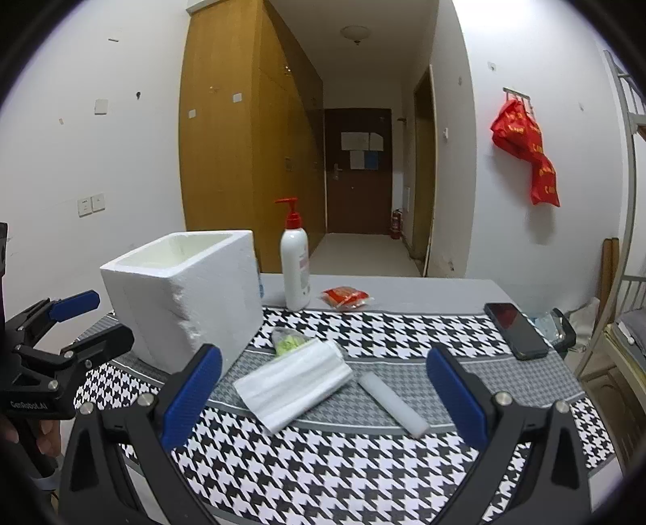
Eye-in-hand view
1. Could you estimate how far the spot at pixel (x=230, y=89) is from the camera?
Roughly 115 cm from the viewpoint.
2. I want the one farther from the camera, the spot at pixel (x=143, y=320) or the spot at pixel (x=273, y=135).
The spot at pixel (x=273, y=135), I'd say.
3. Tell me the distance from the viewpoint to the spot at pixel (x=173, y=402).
6 cm from the camera.
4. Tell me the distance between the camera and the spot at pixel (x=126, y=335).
It's about 11 cm away.
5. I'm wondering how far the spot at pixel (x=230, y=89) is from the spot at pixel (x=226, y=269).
Roughly 150 cm.
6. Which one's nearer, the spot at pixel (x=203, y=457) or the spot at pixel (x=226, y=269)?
That would be the spot at pixel (x=203, y=457).
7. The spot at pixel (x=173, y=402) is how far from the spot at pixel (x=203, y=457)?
Estimated: 20 cm.
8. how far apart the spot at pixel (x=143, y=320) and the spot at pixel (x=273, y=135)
Approximately 172 cm.
